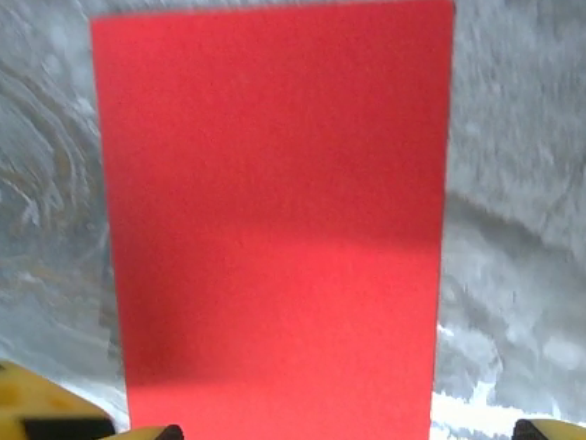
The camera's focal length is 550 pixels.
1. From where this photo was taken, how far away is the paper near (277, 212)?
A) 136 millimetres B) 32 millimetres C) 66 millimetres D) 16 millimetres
A
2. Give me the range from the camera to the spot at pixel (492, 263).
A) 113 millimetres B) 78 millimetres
A
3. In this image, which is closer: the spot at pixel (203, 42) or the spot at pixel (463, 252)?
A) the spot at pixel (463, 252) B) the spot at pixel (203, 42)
A
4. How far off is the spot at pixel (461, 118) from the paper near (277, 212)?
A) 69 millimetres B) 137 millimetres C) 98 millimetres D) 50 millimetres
D
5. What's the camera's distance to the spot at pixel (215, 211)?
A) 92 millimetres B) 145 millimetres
B
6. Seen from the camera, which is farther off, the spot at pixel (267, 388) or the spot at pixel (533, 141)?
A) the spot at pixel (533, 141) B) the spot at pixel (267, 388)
B
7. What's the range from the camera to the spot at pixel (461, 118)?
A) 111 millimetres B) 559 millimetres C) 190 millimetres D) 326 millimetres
A
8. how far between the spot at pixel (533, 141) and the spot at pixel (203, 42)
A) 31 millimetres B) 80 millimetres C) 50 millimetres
B
